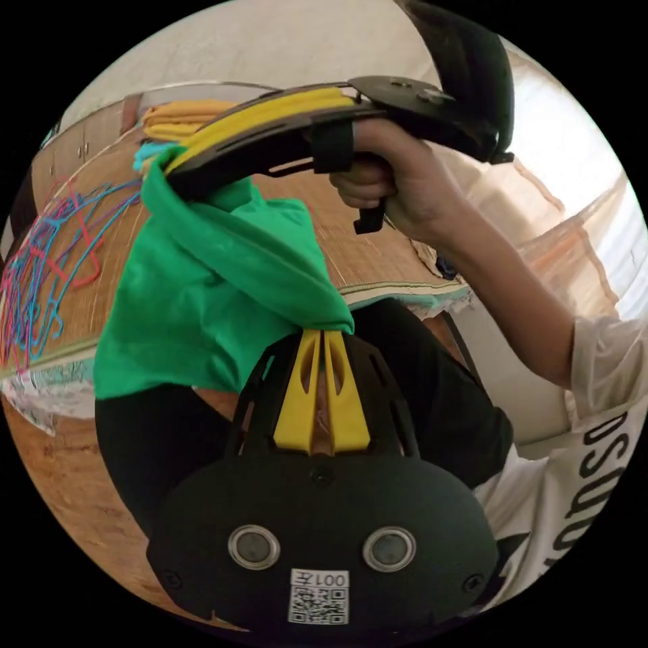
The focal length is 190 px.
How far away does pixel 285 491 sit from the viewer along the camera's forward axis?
41 millimetres

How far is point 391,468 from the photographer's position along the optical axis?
4.7cm

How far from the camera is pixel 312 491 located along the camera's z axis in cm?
4.2

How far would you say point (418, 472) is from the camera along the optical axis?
0.045 meters

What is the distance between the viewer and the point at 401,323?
0.935ft

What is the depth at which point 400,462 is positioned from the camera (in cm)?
4.8

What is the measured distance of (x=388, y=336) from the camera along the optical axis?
27.4 centimetres

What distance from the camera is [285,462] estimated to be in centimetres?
4.9

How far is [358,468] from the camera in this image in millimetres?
48
